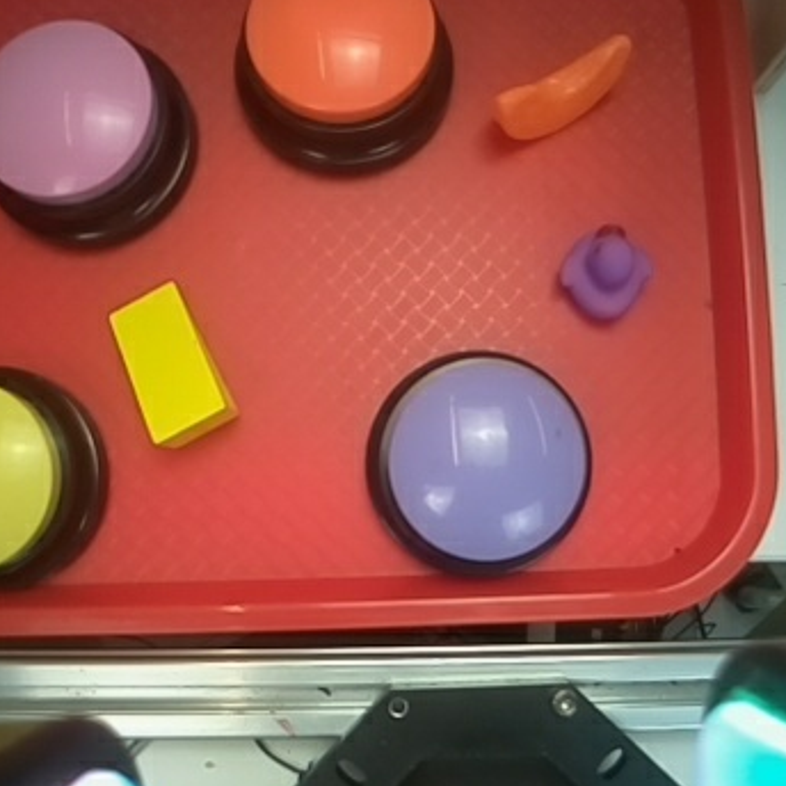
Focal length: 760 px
To get the bluish-purple dome button @ 480,460 over to the tiny glossy purple duck @ 602,275, would it have to go right or left in the image? Right
Someone wants to drag the pink-lilac button @ 71,113 to the red tray @ 330,567. Do they drag it right or left in the picture? Right
Tell me which way the small orange wedge @ 560,92 should move sideways to be centred in the frame. Left
The tiny glossy purple duck @ 602,275 stays where it is. Does the orange button @ 343,42 need to be moved left or right to reach it? Right
To get the yellow wedge @ 172,364 to the horizontal middle of the wrist-camera image, which way does it need to be moved sideways? Right
To get the small orange wedge @ 560,92 onto the metal rail @ 261,675, is the required image direction down or up? Down
Which way does the metal rail @ 261,675 need to move, left or right, to be horizontally centred in the photo? Right
Toward the bluish-purple dome button @ 480,460 in the image: is the small orange wedge @ 560,92 moved up or down? Down
